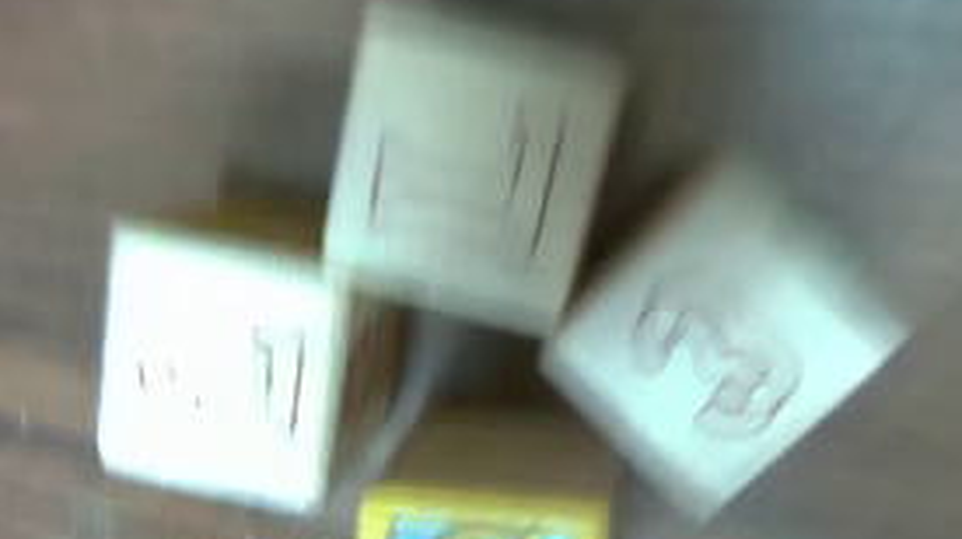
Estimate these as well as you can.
Of the yellow-faced cube at x=487, y=509 and the white cube at x=729, y=327, how many sit further left in the photo than the white cube at x=729, y=327: none or one?
Answer: one
If the yellow-faced cube at x=487, y=509 and the white cube at x=729, y=327 were packed into a tray keeping their left-to-right order from the photo, which end would the yellow-faced cube at x=487, y=509 go in, left or right?
Answer: left
